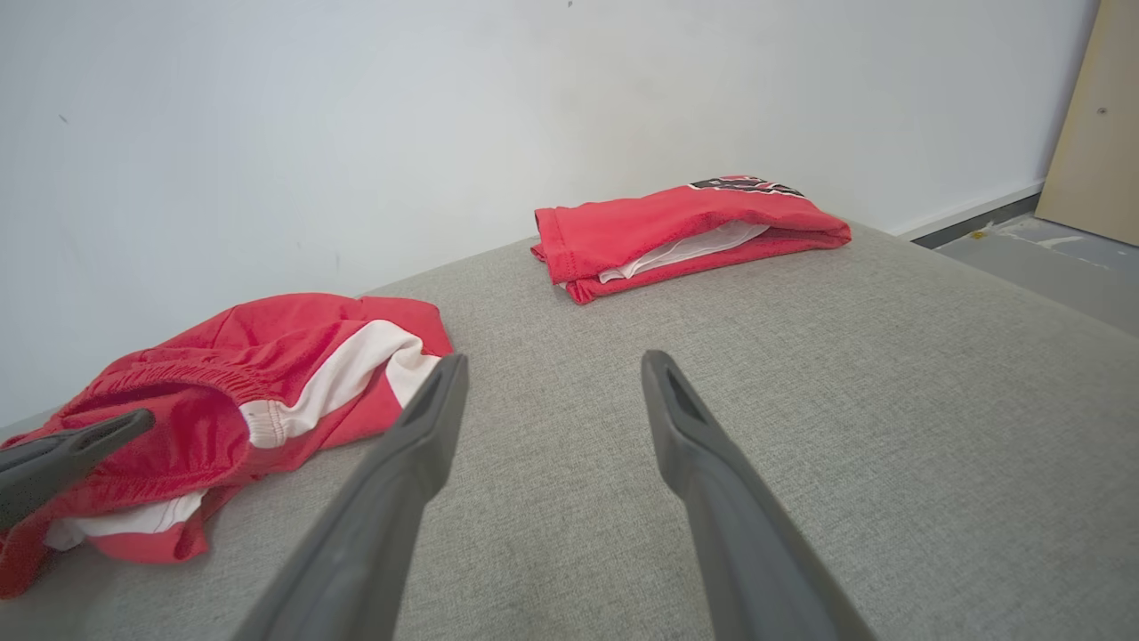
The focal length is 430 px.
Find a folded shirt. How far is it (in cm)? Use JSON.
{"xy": [685, 227], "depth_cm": 29.3}
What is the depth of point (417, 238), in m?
0.587
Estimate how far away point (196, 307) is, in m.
0.557
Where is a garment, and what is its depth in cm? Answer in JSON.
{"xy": [222, 374], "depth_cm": 21.7}
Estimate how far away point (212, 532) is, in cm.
20.8
